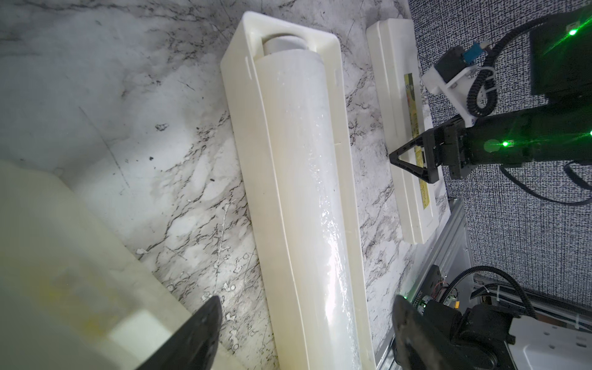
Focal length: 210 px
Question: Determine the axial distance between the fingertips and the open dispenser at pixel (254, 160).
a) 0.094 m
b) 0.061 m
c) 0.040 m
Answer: a

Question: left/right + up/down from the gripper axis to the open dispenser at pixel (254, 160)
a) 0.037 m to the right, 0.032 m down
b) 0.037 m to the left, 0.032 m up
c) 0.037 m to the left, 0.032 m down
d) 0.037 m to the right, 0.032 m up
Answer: b

